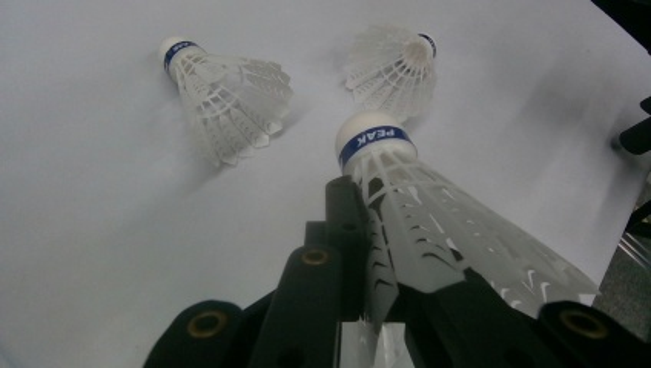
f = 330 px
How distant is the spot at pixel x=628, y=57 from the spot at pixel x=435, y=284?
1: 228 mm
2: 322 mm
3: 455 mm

3

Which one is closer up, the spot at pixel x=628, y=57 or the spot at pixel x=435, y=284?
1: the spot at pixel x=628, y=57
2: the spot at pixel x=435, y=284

2

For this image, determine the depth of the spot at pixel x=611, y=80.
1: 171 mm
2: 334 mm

2

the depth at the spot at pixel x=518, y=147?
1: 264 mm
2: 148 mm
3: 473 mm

1

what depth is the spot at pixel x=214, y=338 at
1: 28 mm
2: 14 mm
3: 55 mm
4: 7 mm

3

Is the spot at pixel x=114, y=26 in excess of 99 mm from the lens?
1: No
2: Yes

2

